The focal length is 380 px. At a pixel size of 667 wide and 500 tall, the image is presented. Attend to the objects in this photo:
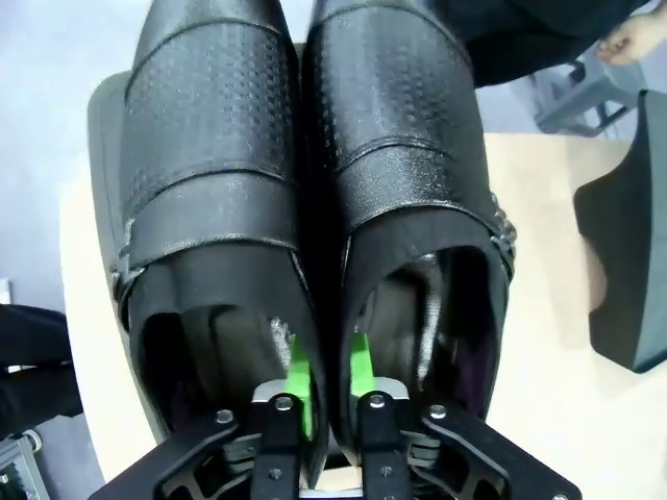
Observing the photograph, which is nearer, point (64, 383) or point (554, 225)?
point (554, 225)

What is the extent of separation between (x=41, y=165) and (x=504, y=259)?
4.643ft

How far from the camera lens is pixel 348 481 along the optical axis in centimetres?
27.2

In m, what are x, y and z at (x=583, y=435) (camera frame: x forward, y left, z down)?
(0.306, -0.267, 0.191)

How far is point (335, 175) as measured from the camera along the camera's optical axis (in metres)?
0.125

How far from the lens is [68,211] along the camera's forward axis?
0.272m

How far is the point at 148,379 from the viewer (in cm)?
11.2

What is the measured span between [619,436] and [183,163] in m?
0.496

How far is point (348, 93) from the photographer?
0.126m

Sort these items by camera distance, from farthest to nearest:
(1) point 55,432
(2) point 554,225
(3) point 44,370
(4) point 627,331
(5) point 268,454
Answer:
1. (1) point 55,432
2. (3) point 44,370
3. (2) point 554,225
4. (4) point 627,331
5. (5) point 268,454

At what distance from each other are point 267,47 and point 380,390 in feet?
0.419

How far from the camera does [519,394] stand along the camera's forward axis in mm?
300

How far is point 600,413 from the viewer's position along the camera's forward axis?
12.23 inches

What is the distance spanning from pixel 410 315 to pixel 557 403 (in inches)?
10.70

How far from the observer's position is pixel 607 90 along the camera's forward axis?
97.0cm

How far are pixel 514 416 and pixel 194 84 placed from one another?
34.9 cm

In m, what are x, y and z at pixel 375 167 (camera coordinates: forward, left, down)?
(0.116, -0.014, -0.028)

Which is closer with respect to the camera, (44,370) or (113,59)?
(44,370)

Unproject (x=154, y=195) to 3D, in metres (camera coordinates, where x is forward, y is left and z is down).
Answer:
(0.110, 0.056, -0.019)

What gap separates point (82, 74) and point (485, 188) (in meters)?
1.451

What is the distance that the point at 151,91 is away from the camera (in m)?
0.119

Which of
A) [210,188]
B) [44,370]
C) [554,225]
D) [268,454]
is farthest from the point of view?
[44,370]

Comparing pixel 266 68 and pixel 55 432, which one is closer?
pixel 266 68
